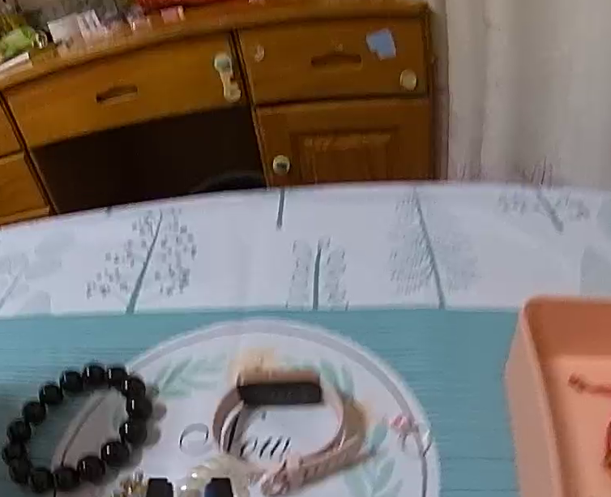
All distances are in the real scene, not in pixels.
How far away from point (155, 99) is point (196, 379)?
76.3 cm

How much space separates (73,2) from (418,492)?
150.6cm

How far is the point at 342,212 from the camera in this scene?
15.52 inches

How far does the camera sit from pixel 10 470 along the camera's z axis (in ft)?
0.705

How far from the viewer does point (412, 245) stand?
353 millimetres

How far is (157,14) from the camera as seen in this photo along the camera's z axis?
3.266ft

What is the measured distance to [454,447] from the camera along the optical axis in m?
0.225

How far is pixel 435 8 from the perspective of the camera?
31.27 inches

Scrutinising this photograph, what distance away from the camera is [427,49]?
33.24 inches

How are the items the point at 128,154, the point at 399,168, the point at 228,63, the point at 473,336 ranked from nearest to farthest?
the point at 473,336, the point at 228,63, the point at 399,168, the point at 128,154

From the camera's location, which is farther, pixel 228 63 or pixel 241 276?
pixel 228 63

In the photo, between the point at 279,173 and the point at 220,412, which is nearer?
the point at 220,412

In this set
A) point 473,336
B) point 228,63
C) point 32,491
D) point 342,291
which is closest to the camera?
point 32,491

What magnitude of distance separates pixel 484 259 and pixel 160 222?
261 millimetres

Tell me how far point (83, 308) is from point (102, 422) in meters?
0.111

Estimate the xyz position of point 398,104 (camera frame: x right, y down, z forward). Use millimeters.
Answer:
(184, -277, 910)

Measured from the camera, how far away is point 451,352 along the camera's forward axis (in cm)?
27.4

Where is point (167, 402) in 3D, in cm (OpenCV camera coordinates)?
(-7.7, 8.6, 26.0)

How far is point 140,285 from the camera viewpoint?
346 mm

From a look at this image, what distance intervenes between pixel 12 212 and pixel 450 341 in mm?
1101

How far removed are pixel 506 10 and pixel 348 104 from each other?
0.439 meters

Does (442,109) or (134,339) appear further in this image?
(442,109)

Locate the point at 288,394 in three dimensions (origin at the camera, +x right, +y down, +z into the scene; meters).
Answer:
(-0.008, 0.074, 0.245)
